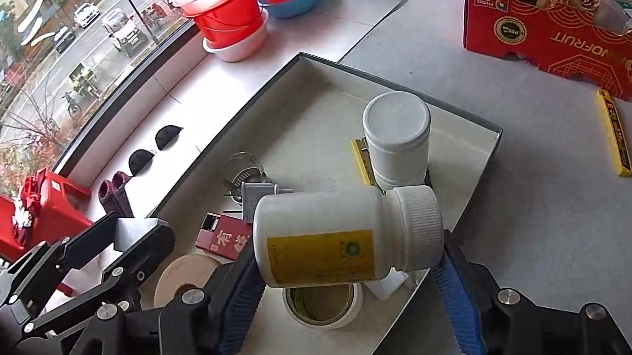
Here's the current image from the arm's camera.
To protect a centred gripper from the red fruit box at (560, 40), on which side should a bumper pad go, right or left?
right
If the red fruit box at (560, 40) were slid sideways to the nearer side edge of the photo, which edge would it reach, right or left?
right
